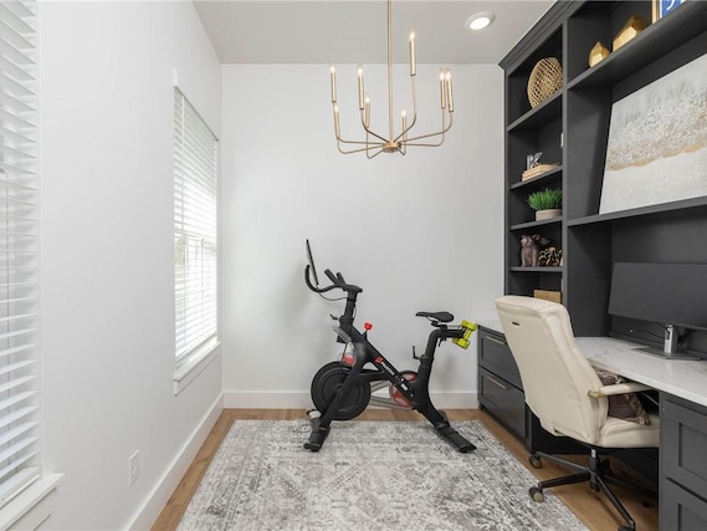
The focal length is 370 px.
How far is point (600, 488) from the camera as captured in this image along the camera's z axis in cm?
189

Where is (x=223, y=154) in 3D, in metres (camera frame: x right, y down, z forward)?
(-1.11, -0.94, 3.17)

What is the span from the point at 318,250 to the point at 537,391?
76.6 inches

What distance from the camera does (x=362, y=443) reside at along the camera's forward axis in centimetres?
255

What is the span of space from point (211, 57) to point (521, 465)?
358cm

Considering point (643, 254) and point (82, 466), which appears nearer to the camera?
point (82, 466)

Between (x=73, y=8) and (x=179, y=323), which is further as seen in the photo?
(x=179, y=323)

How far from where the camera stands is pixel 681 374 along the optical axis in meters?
1.58

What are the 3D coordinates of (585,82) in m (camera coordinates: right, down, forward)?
(1.43, -1.12, 2.28)

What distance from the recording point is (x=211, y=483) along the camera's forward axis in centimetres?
210

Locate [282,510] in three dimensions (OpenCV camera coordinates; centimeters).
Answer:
(-35, 122, 186)

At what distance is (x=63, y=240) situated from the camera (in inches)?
47.6

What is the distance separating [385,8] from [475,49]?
90 centimetres

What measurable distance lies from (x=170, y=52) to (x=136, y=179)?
2.91ft

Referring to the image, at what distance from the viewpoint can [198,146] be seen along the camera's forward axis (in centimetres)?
262

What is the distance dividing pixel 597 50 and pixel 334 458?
115 inches

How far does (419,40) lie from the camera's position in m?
2.82

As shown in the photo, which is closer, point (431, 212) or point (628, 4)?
point (628, 4)

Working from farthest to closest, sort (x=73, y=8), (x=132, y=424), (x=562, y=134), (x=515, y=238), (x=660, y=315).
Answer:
(x=515, y=238) → (x=562, y=134) → (x=660, y=315) → (x=132, y=424) → (x=73, y=8)

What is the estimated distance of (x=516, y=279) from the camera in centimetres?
313

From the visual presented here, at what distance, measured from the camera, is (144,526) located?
5.59ft

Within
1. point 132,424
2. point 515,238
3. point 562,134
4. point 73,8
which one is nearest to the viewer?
point 73,8

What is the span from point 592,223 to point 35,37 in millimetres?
2766
